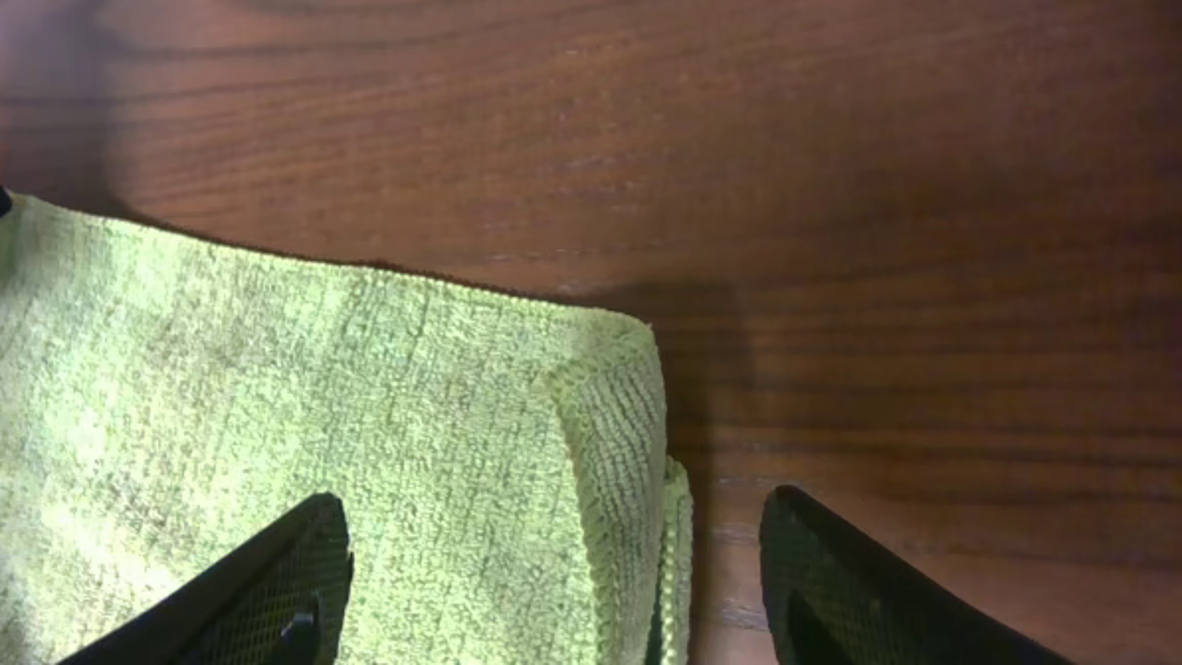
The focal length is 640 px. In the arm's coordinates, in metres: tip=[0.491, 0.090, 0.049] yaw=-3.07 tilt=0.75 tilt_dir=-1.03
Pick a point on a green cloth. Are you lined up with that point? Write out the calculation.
Green cloth: pixel (181, 380)
Spot straight below the gripper: (607, 521)
Offset right in the picture ≈ -0.149 m
Offset up in the picture ≈ 0.034 m
Picture right, in the arm's axes = (cos(yaw), sin(yaw)) = (cos(-3.07), sin(-3.07)) = (-0.997, -0.072)
Picture up, in the arm's axes = (-sin(yaw), cos(yaw)) = (0.072, -0.997)
Move = offset right × picture right + offset up × picture up = -0.149 × (-0.997, -0.072) + 0.034 × (0.072, -0.997) = (0.151, -0.023) m
Goal = tip + move = (0.491, 0.090) + (0.151, -0.023) = (0.642, 0.067) m
Length of the move = √(0.151² + (-0.023)²) = 0.153 m
Lined up (within 0.02 m)? 0.153 ≥ 0.02, so no
